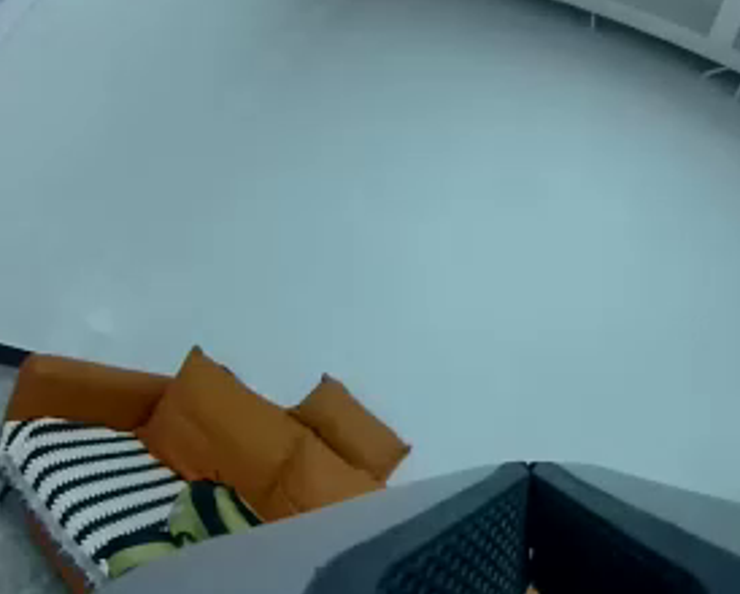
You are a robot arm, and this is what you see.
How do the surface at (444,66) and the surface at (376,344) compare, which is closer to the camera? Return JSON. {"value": "surface at (376,344)"}
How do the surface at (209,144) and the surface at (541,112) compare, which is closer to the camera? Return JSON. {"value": "surface at (541,112)"}
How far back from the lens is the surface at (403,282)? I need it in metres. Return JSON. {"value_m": 1.42}
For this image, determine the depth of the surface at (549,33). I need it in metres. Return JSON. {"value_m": 1.51}
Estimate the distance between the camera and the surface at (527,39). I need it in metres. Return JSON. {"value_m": 1.53}
